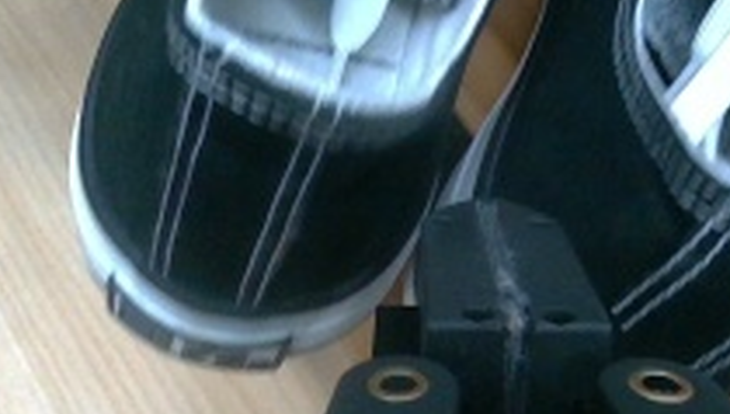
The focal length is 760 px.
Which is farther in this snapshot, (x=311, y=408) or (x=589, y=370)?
(x=311, y=408)

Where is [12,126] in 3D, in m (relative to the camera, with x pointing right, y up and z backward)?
(-0.167, 0.038, -0.371)

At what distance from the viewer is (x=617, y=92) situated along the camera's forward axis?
0.122m

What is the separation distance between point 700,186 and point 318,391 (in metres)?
0.272

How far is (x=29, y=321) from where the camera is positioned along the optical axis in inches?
13.04

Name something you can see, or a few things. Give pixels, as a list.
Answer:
- small label (161, 328)

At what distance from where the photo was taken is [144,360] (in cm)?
33.5

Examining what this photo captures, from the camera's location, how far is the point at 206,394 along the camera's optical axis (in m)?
0.334

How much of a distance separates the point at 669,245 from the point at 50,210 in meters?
0.316

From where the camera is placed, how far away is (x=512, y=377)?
0.081 m

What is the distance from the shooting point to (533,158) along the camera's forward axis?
0.126 meters

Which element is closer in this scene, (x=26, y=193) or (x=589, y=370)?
(x=589, y=370)

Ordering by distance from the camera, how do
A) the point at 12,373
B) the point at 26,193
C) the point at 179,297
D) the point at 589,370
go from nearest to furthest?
1. the point at 589,370
2. the point at 179,297
3. the point at 12,373
4. the point at 26,193

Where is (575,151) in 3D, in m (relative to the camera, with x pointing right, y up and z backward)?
(0.032, 0.008, -0.112)

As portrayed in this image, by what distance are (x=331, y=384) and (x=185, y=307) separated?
22.6cm

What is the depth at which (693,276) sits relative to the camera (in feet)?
0.328

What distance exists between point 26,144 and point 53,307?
84 mm

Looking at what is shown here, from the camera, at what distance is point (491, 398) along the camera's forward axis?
3.20 inches
